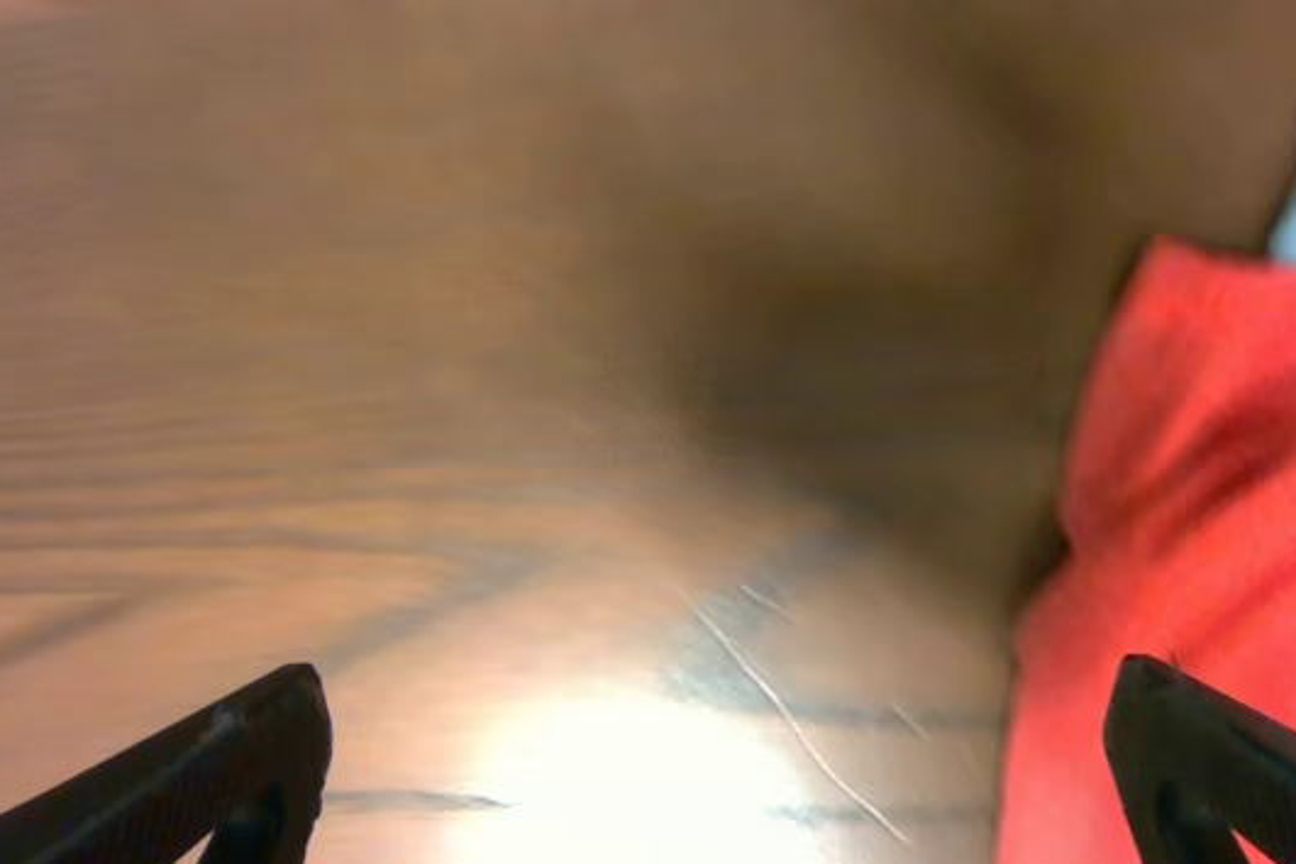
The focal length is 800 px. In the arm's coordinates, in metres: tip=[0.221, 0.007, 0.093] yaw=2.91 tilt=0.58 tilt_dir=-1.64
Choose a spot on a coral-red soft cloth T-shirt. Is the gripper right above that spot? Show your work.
Coral-red soft cloth T-shirt: pixel (1280, 499)
Going straight down, the gripper lands at: (756, 636)
Error right in the image ≈ 0.126 m
Error up in the image ≈ 0.034 m
Image right, in the arm's axes = (cos(yaw), sin(yaw)) = (cos(2.91), sin(2.91)) = (-0.973, 0.230)
Image up, in the arm's axes = (-sin(yaw), cos(yaw)) = (-0.230, -0.973)
Move = error right × image right + error up × image up = 0.126 × (-0.973, 0.230) + 0.034 × (-0.230, -0.973) = (-0.130, -0.004) m
Target = tip + move = (0.221, 0.007) + (-0.130, -0.004) = (0.091, 0.003) m
Distance to move = √((-0.130)² + (-0.004)²) = 0.130 m
Lined up (within 0.02 m)? 0.130 ≥ 0.02, so no
